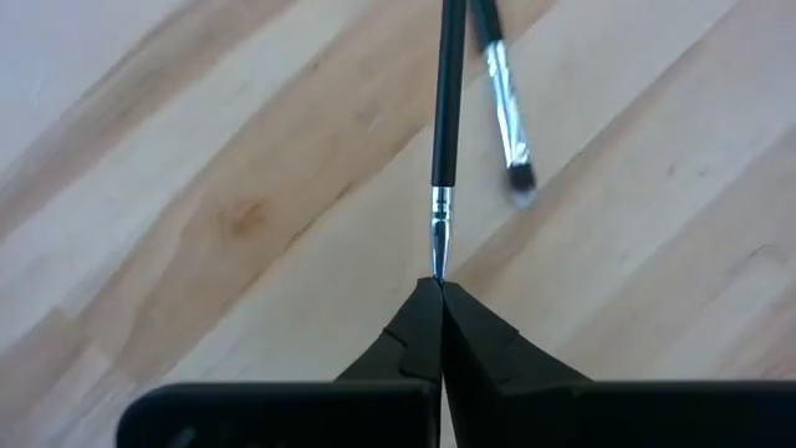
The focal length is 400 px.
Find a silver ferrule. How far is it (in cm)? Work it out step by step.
Pixel: (510, 118)
Endpoints: (495, 41), (519, 163)
Size in pixels = √((519 - 495)² + (163 - 41)²) = 124 px
Physical size ≈ 4.3 cm
Distance = focal length × physical size / size in pixels = 400 × 4.3 / 124 = 13.9 cm
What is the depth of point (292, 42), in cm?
13.7
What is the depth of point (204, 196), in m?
0.140
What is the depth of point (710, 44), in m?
0.142
